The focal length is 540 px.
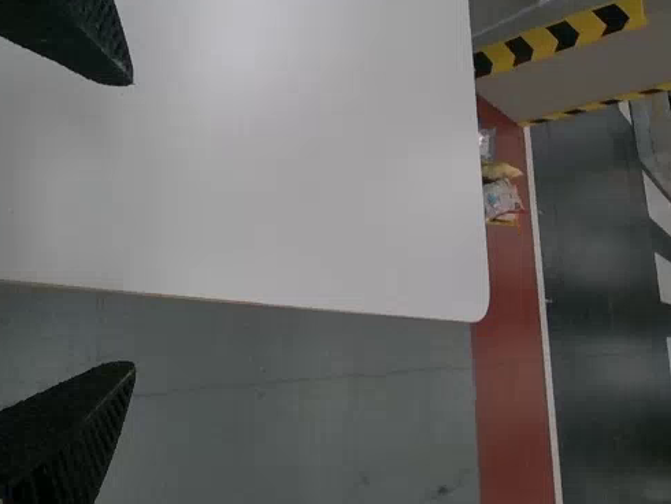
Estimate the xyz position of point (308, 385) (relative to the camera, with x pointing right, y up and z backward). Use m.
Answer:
(-0.073, -0.366, -1.507)

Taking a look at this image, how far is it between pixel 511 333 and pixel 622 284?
2509mm

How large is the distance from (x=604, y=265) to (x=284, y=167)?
4327 millimetres

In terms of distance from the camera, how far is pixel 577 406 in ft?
10.49

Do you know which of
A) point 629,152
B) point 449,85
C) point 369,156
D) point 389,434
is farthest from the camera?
point 629,152

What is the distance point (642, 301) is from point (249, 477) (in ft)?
16.00

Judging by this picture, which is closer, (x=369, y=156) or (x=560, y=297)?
(x=369, y=156)

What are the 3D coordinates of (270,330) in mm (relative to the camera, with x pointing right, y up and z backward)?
(-168, -204, -1422)

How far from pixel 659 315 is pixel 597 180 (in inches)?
84.15

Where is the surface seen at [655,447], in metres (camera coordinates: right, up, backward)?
(2.744, -1.679, -4.625)

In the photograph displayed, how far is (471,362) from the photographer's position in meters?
2.25

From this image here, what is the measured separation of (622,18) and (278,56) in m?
2.16

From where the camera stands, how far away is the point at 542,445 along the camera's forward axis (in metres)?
2.73

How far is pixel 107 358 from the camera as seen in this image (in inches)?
42.88

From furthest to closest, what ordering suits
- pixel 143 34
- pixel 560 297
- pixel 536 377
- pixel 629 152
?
pixel 629 152 → pixel 560 297 → pixel 536 377 → pixel 143 34

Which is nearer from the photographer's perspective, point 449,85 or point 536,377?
point 449,85

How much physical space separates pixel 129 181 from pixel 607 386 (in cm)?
411.9

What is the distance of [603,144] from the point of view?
15.226 ft

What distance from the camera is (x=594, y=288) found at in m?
3.83

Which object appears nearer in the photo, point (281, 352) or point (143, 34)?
point (143, 34)

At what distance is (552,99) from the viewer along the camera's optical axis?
2681 mm

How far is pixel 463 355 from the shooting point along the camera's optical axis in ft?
7.19

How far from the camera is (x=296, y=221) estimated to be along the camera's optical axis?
13.98 inches
